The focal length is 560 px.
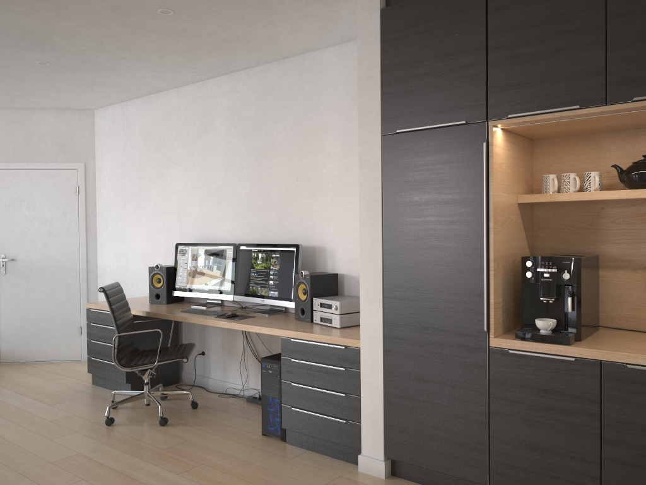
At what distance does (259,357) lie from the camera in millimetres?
4541

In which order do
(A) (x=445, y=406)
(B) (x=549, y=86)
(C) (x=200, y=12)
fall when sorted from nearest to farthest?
1. (B) (x=549, y=86)
2. (A) (x=445, y=406)
3. (C) (x=200, y=12)

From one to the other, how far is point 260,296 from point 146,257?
174cm

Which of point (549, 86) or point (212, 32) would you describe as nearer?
point (549, 86)

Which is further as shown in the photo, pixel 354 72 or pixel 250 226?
pixel 250 226

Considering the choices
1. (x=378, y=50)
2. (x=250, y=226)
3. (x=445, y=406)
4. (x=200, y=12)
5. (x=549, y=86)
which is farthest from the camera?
(x=250, y=226)

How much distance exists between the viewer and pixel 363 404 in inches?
126

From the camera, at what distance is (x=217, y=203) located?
4.81 metres

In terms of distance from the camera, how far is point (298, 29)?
3.67 metres

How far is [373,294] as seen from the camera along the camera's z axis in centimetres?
313

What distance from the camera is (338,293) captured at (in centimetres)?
403

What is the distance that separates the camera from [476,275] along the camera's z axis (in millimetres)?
2756

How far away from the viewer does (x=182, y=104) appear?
16.7 ft

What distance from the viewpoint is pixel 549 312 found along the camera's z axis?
2.69m

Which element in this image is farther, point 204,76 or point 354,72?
point 204,76

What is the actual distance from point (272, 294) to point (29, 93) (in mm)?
3164

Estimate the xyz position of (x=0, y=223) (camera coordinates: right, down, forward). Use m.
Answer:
(-3.40, -0.20, 5.91)

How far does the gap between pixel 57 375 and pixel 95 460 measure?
2.38m

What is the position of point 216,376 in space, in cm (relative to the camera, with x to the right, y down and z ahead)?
(-93, 117, 488)

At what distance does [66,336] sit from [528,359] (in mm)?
5059

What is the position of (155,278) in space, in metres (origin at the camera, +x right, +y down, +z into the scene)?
(-1.48, 0.31, 4.94)

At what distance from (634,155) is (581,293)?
0.82 metres

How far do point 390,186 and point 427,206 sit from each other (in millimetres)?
252
